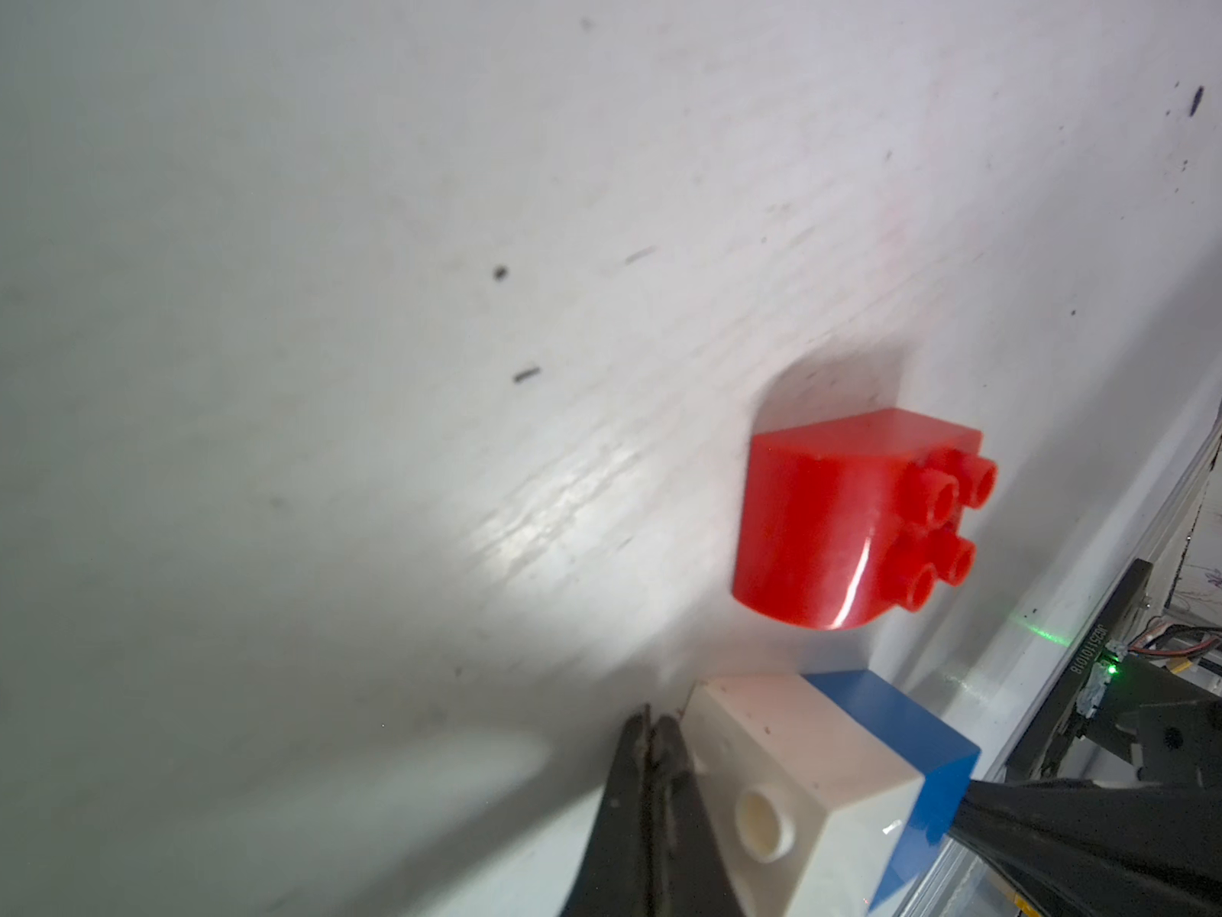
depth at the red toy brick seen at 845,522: 3 inches.
